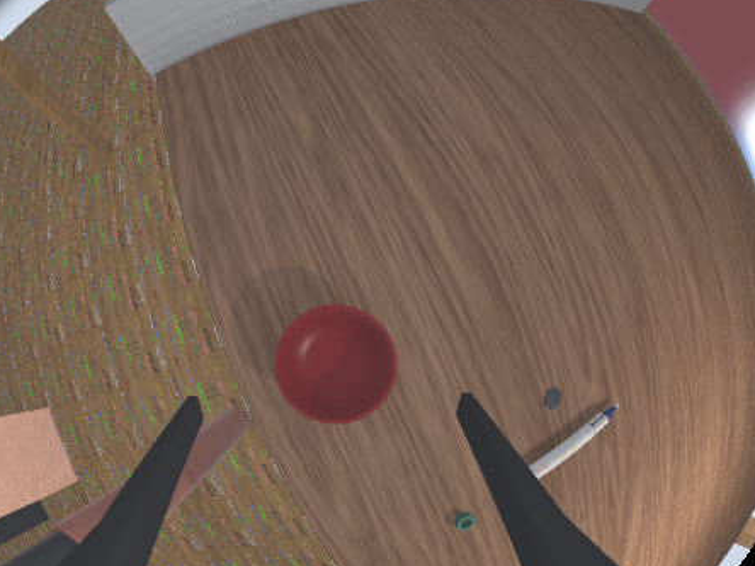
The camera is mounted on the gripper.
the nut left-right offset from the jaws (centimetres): 12 right
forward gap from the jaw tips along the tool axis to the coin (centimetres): 9
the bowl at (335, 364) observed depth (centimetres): 23
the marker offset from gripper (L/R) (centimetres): 22 right
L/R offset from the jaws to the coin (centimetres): 20 right
